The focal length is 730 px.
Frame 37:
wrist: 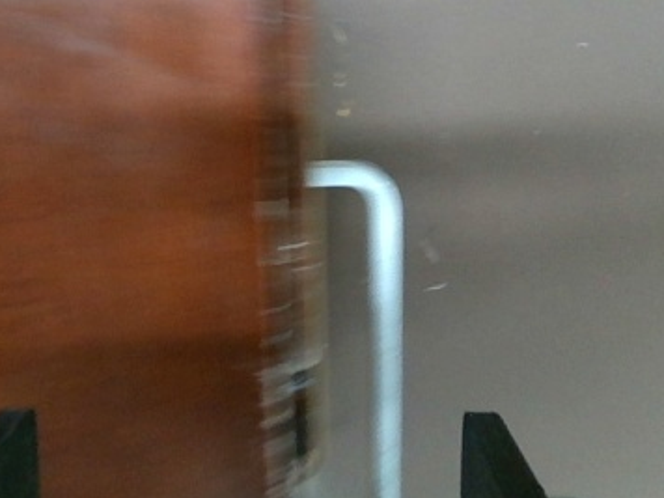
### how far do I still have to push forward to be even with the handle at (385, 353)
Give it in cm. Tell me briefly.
Approx. 28.1 cm.

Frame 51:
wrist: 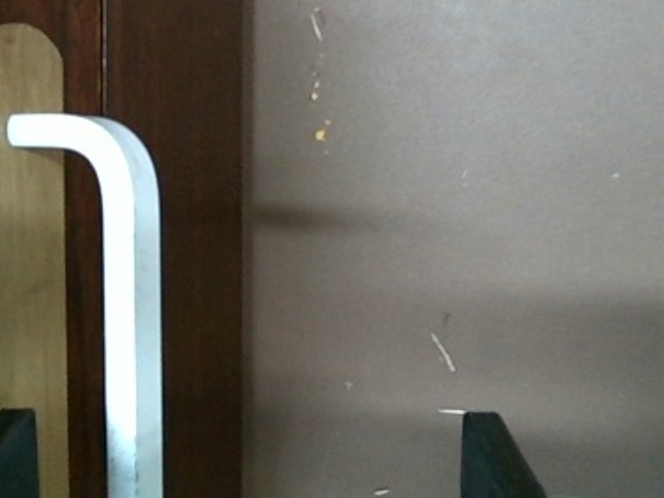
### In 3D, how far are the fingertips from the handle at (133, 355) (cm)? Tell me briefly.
3.3 cm.

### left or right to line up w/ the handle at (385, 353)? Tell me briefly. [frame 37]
Right for the handle at (385, 353).

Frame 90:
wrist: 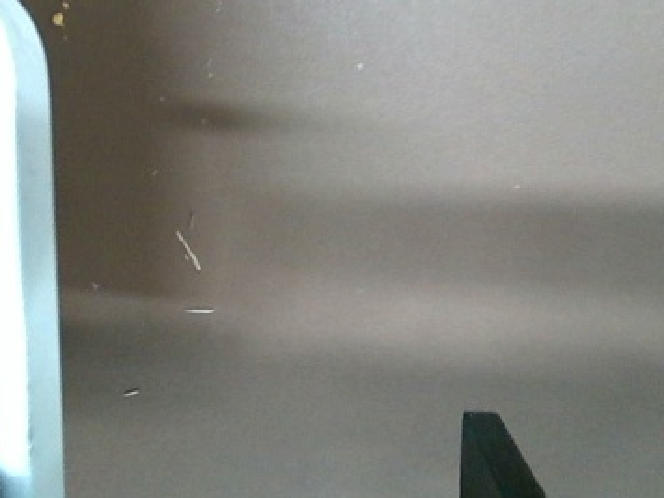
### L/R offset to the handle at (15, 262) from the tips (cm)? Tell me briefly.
About 3.5 cm to the left.

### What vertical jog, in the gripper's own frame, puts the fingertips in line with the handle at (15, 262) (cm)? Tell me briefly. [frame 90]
A correction of 4.9 cm up.

